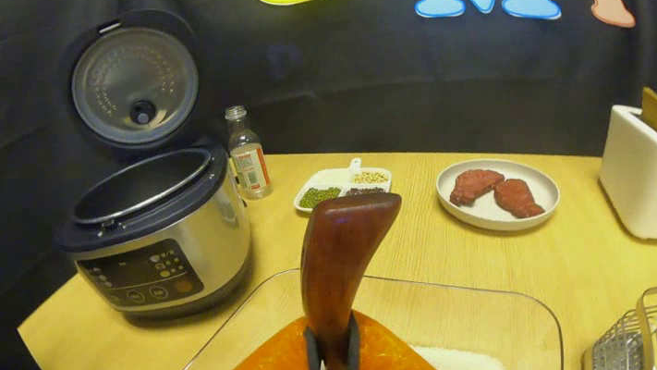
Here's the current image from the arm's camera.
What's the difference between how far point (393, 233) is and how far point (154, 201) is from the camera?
6.2 inches.
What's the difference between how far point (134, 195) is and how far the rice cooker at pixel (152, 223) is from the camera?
5.8 inches.
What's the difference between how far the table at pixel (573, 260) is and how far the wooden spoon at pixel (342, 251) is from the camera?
7.0 inches.
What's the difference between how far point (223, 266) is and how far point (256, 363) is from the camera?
8.4 inches.
